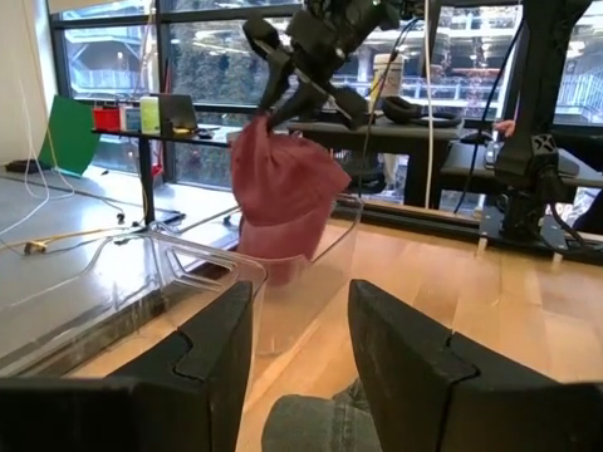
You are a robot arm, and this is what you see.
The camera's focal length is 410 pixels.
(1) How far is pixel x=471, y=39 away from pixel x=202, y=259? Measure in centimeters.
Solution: 352.2 centimeters
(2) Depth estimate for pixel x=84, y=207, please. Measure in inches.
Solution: 146.0 inches
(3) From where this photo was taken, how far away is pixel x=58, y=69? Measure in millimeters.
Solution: 4849 millimeters
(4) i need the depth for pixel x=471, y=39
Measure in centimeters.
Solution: 325.1 centimeters
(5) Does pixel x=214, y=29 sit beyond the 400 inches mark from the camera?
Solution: nope
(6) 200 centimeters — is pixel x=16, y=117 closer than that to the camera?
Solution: nope
